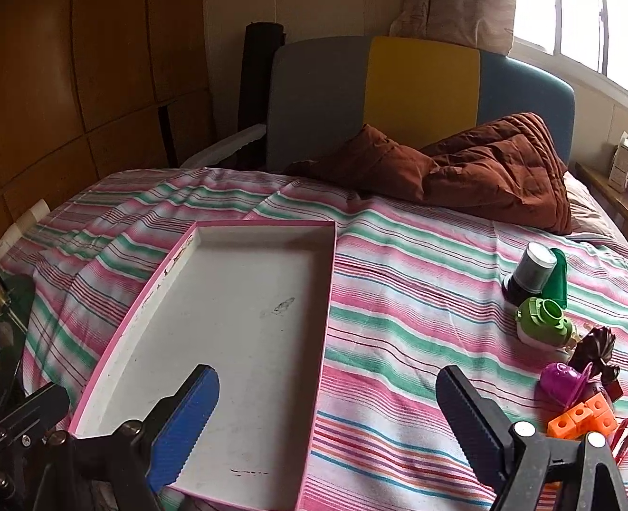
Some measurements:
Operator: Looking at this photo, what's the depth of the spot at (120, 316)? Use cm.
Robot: It's 27.7 centimeters away.
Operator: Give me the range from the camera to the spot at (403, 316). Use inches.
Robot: 10.1 inches.
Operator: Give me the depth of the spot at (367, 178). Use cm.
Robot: Looks like 44.5 centimeters.
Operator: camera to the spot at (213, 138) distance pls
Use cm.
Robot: 143.2 centimeters, roughly.
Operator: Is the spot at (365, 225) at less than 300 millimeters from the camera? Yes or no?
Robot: No
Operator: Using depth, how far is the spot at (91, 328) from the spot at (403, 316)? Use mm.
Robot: Around 346 millimeters, point to point.
